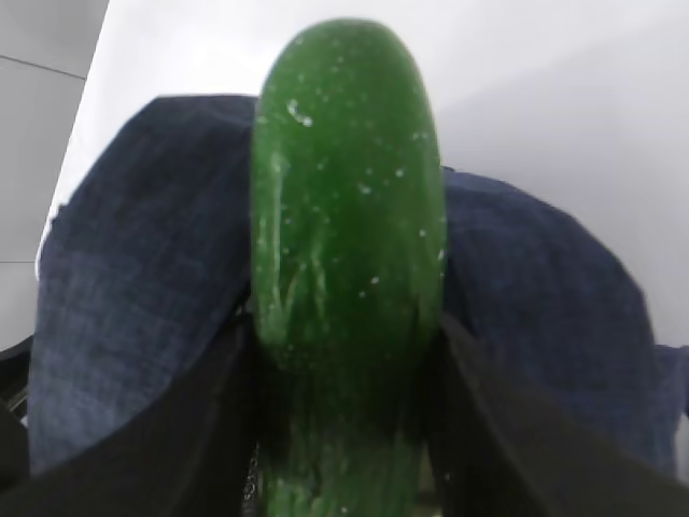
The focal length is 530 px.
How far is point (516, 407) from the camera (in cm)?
8.0
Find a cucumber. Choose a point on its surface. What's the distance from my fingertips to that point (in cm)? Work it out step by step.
Where the fingertips would meet: at (341, 349), depth ≈ 12.1 cm
Cucumber: at (348, 198), depth ≈ 9.1 cm
Ahead = object depth - fingertip depth = 9.1 - 12.1 = -3.0 cm
Right of the fingertips ≈ 0.1 cm
Down from the fingertips ≈ -3.2 cm
Total distance = √(ahead² + right² + down²) = √((-3.0)² + 0.1² + (-3.2)²) = 4.4 cm
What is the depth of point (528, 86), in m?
0.289
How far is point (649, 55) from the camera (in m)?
0.253
